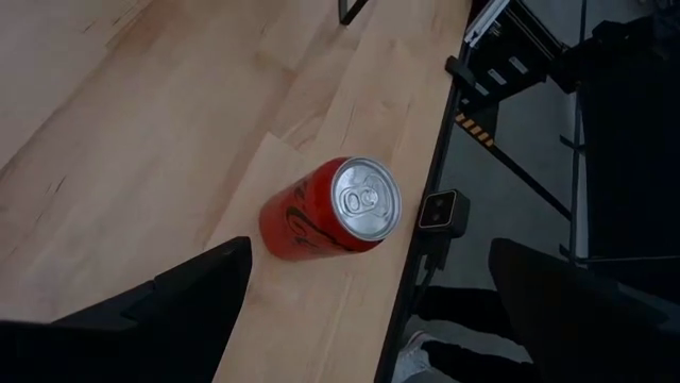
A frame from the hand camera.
Input: Find the distance between the point at column 407, row 228 and the camera.
[A] 39.3 cm
[B] 23.2 cm
Output: A
Input: closer one? the point at column 408, row 21 / the point at column 180, row 178
[A] the point at column 180, row 178
[B] the point at column 408, row 21
Output: A
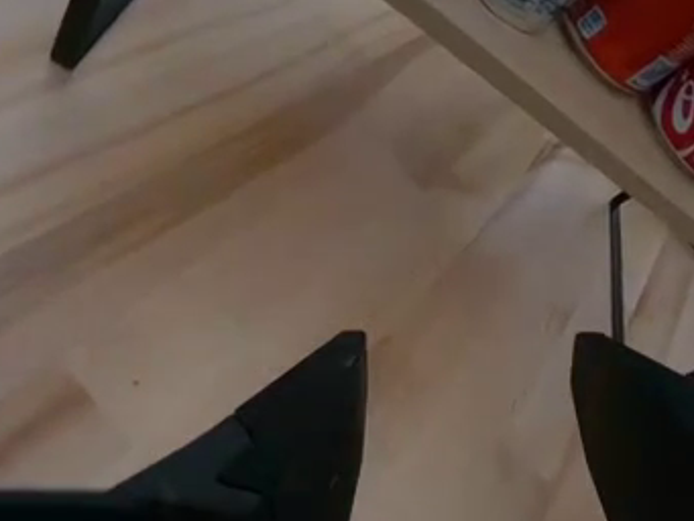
Input: Find the distance between the point at column 7, row 408 and the camera.
[A] 5.3 cm
[B] 25.4 cm
[C] 11.6 cm
Output: B
Input: closer one? the point at column 680, row 182 / the point at column 560, row 456
[A] the point at column 680, row 182
[B] the point at column 560, row 456
Output: A
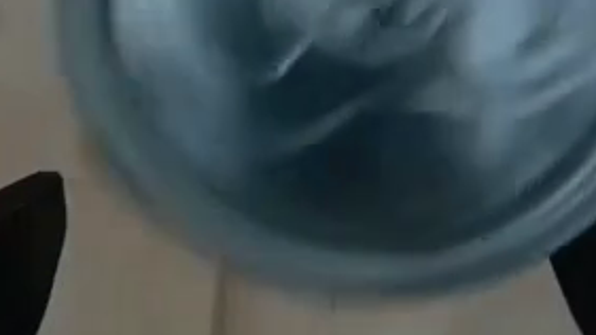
Input: Find the distance between the point at column 121, row 217 and the camera.
[A] 3.9 cm
[B] 39.5 cm
[C] 8.4 cm
[D] 18.3 cm
Output: D
Input: closer one? the point at column 28, row 259 / the point at column 7, row 124
[A] the point at column 28, row 259
[B] the point at column 7, row 124
Output: A
